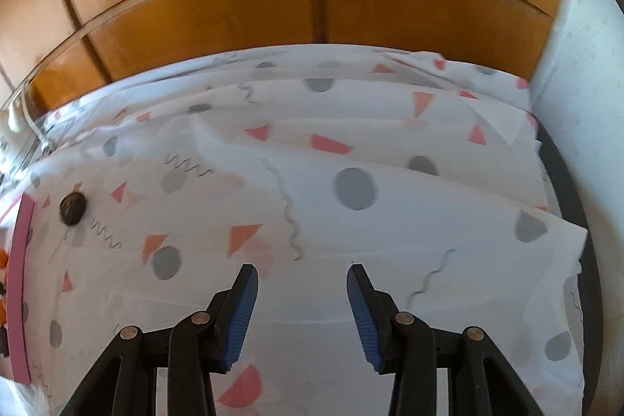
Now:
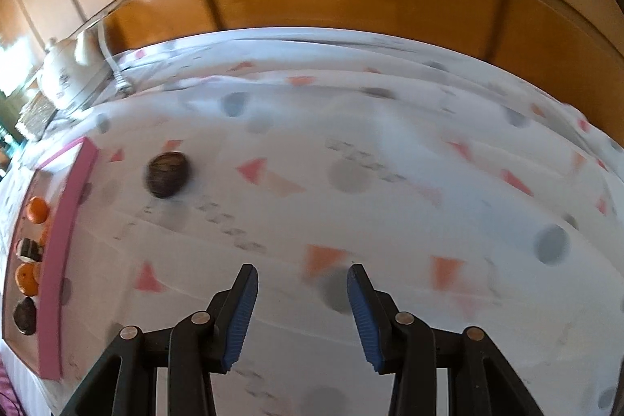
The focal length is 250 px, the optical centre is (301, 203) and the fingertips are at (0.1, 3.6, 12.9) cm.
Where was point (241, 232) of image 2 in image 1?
[111, 237]
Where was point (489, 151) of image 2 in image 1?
[295, 124]
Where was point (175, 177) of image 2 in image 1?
[76, 209]
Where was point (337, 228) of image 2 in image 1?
[164, 220]
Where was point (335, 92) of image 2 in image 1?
[166, 118]
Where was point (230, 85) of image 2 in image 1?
[106, 133]
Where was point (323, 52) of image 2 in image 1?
[172, 85]
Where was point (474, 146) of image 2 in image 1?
[276, 125]
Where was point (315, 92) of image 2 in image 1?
[153, 123]
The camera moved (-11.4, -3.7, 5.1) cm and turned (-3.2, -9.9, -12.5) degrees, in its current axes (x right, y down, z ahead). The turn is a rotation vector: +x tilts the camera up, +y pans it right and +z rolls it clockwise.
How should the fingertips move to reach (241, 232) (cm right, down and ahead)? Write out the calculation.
Match in image 1: (111, 237)
Lens distortion: too large to triangulate
Estimated depth: about 17.8 cm
Right of the camera = (x - centre x) * depth / focal length = (241 - 301) * 17.8 / 250 = -4.3 cm
Down from the camera = (y - centre y) * depth / focal length = (232 - 203) * 17.8 / 250 = 2.1 cm
From the fingertips = (right, down, depth) - fingertips = (-4.3, 2.1, 17.8) - (0.1, 3.6, 12.9) = (-4.4, -1.5, 4.9) cm
Between the fingers? no
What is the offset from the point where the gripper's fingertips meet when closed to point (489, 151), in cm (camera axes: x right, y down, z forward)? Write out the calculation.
Match in image 1: (295, 124)
Lens distortion: too large to triangulate
Estimated depth: about 16.8 cm
Right of the camera: about 16.4 cm
Down from the camera: about -4.5 cm
From the fingertips = (right, down, depth) - fingertips = (16.4, -4.5, 16.8) - (0.1, 3.6, 12.9) = (16.3, -8.1, 3.9) cm
Between the fingers? no
